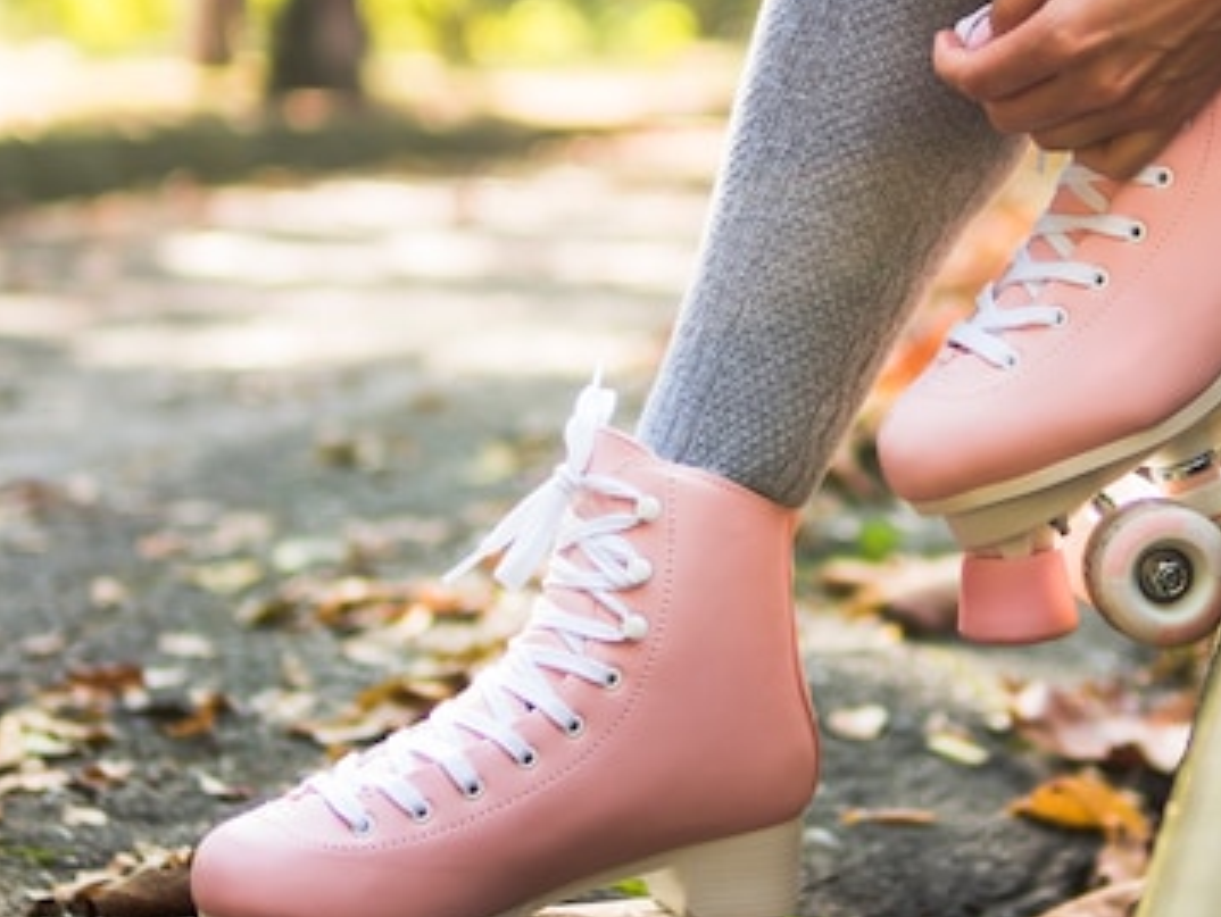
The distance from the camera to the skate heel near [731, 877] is 1.58 m.
